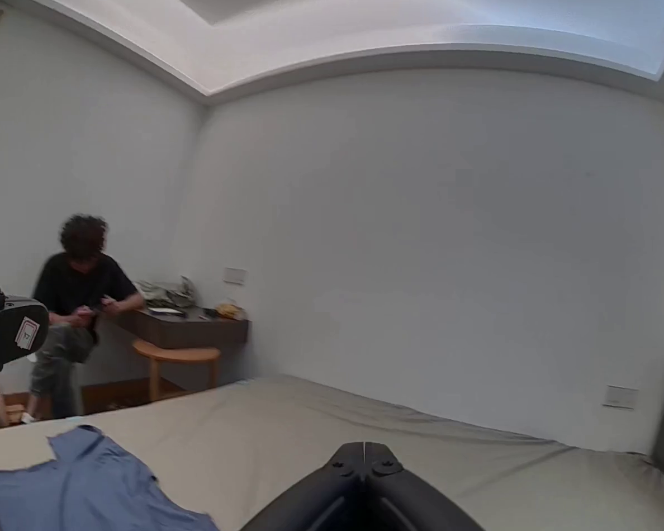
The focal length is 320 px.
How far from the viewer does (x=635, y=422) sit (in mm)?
831

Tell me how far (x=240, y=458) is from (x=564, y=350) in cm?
132.0

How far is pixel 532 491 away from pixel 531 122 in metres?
1.60

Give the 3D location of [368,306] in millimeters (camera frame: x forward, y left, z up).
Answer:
(1526, -175, -199)

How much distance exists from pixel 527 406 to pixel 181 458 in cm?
134.2

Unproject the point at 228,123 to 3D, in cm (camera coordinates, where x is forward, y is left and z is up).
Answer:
(227.6, 81.7, 112.0)

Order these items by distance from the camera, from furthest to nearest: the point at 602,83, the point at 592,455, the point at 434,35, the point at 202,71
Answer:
the point at 202,71 → the point at 434,35 → the point at 602,83 → the point at 592,455

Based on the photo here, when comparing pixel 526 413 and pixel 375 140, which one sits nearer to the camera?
pixel 526 413

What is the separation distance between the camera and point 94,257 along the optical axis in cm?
129.5

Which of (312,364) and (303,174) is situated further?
(303,174)

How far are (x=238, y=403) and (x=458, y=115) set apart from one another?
171.0 centimetres

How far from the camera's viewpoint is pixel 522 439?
103.6 centimetres

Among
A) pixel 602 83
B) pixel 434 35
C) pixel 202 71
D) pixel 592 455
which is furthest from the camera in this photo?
pixel 202 71

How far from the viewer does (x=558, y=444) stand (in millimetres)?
977

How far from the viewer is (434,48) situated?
143.5cm

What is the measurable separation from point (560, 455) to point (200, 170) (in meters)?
2.84

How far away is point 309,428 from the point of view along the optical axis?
3.368 feet

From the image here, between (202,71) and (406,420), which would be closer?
(406,420)

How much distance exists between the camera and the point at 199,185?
2.30 meters

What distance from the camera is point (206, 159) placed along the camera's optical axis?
231.7 cm

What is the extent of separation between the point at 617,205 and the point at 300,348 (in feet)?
5.79

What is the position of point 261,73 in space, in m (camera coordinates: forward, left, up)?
(1.990, 0.518, 1.368)

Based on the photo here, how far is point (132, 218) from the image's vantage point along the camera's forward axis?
203.8cm
